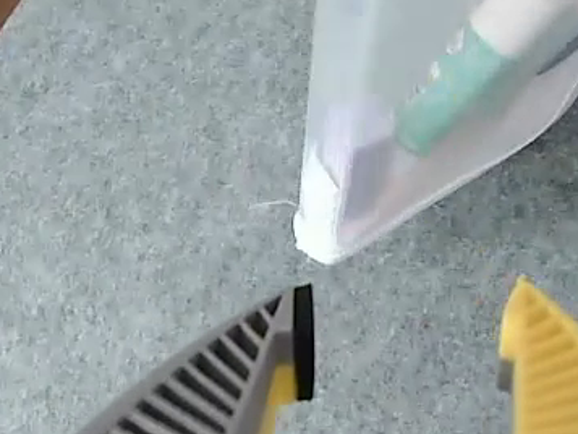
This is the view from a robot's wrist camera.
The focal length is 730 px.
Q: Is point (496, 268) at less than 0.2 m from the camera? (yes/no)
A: no
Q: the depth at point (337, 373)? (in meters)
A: 0.338
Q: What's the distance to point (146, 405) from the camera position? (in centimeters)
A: 10.3
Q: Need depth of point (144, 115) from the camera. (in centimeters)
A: 43.3
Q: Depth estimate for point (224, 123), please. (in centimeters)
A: 40.4
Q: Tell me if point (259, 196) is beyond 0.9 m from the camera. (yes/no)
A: no
